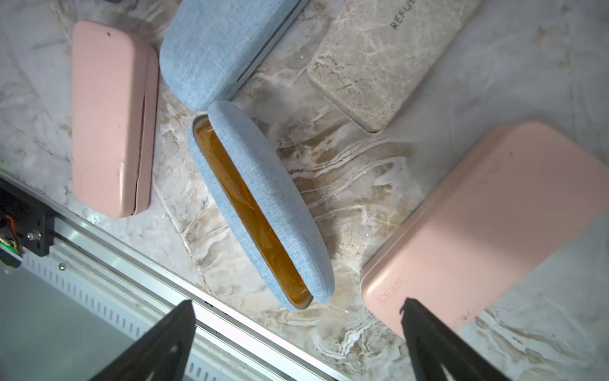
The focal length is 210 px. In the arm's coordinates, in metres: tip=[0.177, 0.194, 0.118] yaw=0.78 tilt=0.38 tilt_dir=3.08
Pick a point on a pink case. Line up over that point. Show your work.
Pink case: at (115, 61)
Going straight down, the gripper lands at: (323, 249)
Offset right in the image ≈ -0.181 m
Offset up in the image ≈ 0.133 m
Image right, in the arm's axes = (cos(yaw), sin(yaw)) = (cos(0.78), sin(0.78)) = (0.711, 0.703)
Image up, in the arm's axes = (-sin(yaw), cos(yaw)) = (-0.703, 0.711)
Move = offset right * image right + offset up * image up = -0.181 * (0.711, 0.703) + 0.133 * (-0.703, 0.711) = (-0.222, -0.033) m
New position = tip + move = (0.177, 0.194) + (-0.222, -0.033) = (-0.045, 0.161) m
Length of the move = sqrt((-0.222)^2 + (-0.033)^2) = 0.224 m
Lined up to begin with (within 0.02 m)? 0.224 >= 0.02, so no
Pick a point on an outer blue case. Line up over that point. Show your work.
Outer blue case: at (223, 35)
Going straight down, the gripper lands at: (323, 249)
Offset right in the image ≈ -0.074 m
Offset up in the image ≈ 0.138 m
Image right, in the arm's axes = (cos(yaw), sin(yaw)) = (cos(0.78), sin(0.78)) = (0.711, 0.703)
Image up, in the arm's axes = (-sin(yaw), cos(yaw)) = (-0.703, 0.711)
Move = offset right * image right + offset up * image up = -0.074 * (0.711, 0.703) + 0.138 * (-0.703, 0.711) = (-0.150, 0.046) m
New position = tip + move = (0.177, 0.194) + (-0.150, 0.046) = (0.027, 0.240) m
Length of the move = sqrt((-0.150)^2 + 0.046^2) = 0.157 m
Lined up to begin with (within 0.02 m)? 0.157 >= 0.02, so no
